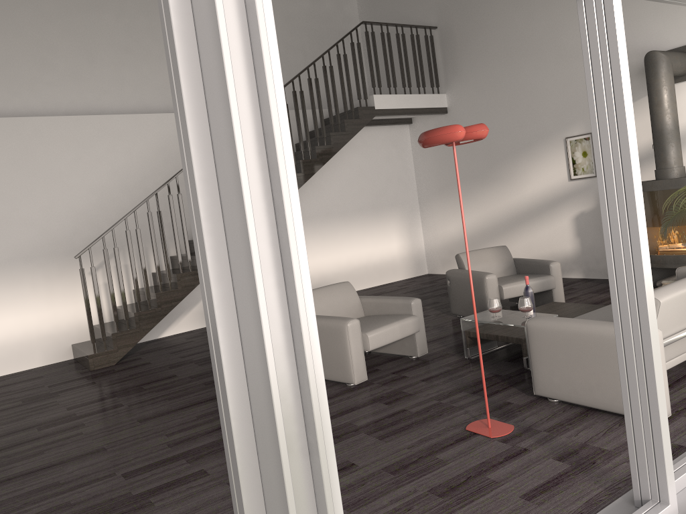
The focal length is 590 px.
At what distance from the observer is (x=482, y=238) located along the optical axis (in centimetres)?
949

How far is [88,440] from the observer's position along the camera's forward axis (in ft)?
14.1

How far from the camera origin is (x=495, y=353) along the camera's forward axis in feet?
16.7

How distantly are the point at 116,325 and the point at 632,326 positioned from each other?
574cm

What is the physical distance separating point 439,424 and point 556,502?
112 cm

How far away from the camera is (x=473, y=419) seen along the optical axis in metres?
3.69

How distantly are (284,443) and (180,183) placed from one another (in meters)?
7.25

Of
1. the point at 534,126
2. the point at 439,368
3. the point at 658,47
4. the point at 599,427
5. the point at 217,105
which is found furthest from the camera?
the point at 534,126

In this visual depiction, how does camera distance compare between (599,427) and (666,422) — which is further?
(599,427)

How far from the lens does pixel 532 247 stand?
8707 millimetres

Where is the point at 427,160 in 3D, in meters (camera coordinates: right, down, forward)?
(1.45, -1.27, 10.27)

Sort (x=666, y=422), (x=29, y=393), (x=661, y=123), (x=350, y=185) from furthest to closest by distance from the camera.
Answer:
(x=350, y=185)
(x=661, y=123)
(x=29, y=393)
(x=666, y=422)

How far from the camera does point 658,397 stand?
2339 mm

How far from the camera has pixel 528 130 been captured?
27.8 feet

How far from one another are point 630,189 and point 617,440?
1.56 m

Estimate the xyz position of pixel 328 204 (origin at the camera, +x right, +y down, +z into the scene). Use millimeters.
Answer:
(-231, -475, 9532)

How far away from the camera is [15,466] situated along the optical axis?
3963mm

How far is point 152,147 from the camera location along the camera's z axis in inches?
314

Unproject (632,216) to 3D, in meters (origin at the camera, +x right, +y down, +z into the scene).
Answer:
(1.13, -0.07, 2.32)

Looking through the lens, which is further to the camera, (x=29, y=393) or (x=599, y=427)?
(x=29, y=393)

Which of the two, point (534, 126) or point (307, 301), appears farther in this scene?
point (534, 126)

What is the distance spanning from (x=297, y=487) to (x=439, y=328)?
16.5 feet

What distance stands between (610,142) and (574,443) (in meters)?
1.72
